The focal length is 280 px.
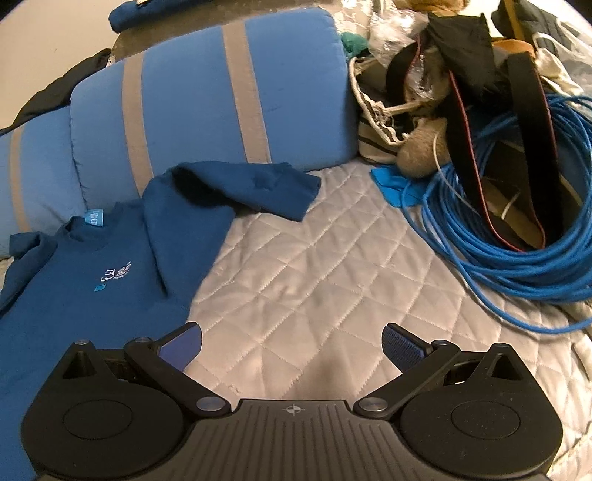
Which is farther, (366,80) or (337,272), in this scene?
(366,80)

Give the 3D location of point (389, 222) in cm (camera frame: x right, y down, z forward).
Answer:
(12.0, -4.6, 33.7)

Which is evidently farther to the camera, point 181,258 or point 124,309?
point 181,258

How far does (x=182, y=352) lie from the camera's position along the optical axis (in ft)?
0.349

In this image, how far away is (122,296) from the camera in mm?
289

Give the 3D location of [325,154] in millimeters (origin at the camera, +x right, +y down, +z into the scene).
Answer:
(55, -186, 471)

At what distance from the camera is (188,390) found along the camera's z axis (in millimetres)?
62

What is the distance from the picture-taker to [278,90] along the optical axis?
410 millimetres

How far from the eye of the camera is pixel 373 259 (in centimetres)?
28.6

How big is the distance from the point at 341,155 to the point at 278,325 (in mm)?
356

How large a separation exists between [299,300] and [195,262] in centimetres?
13.3

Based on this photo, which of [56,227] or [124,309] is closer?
[124,309]

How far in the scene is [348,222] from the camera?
34.5 centimetres

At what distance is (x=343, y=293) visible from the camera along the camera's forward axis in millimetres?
255

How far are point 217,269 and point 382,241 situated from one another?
0.191m

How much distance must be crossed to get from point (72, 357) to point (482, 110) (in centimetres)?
47.1

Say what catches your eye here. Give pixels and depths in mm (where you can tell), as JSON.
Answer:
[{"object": "quilted bedspread", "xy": [333, 273], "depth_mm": 277}, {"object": "coiled blue cable", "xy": [510, 259]}, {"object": "dark blue shirt", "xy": [110, 266], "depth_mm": 349}]

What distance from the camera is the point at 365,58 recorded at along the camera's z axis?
41.8cm
